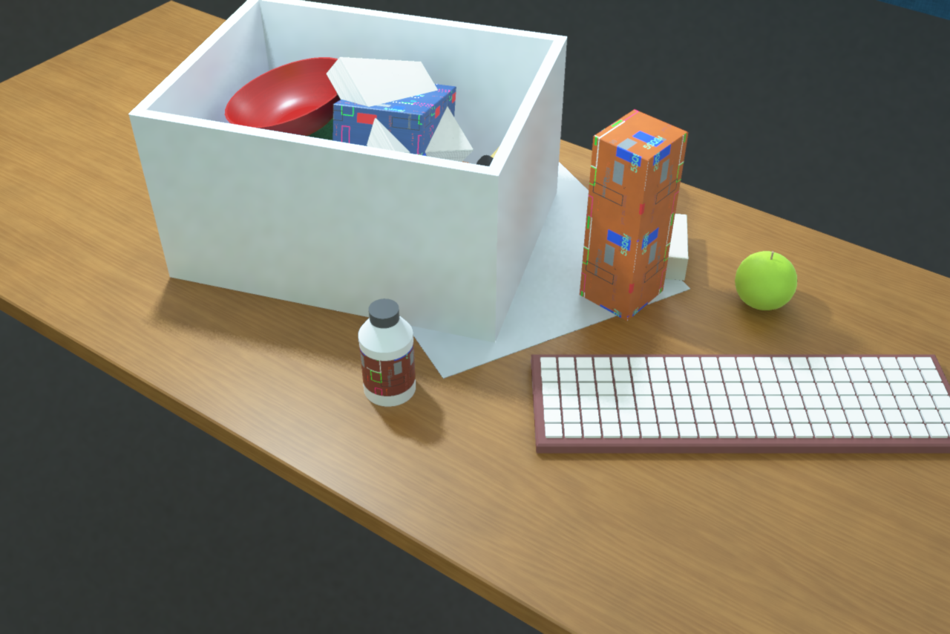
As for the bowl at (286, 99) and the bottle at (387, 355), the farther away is the bowl.
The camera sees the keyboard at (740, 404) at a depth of 3.5 feet.
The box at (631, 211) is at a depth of 3.5 feet.
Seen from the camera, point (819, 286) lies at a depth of 4.0 feet.
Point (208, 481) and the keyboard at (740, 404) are 4.3 feet apart.
